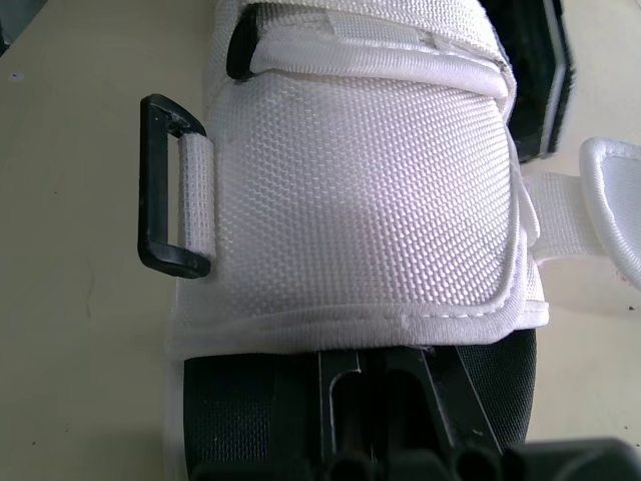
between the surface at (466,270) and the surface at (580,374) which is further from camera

The surface at (580,374), it's more distant.

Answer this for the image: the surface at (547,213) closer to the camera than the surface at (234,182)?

no

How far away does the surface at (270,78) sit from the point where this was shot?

Maybe 7.5 cm.

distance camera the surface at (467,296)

It's about 6.7 cm away.

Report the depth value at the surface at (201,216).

The surface at (201,216) sits about 7.2 cm away.

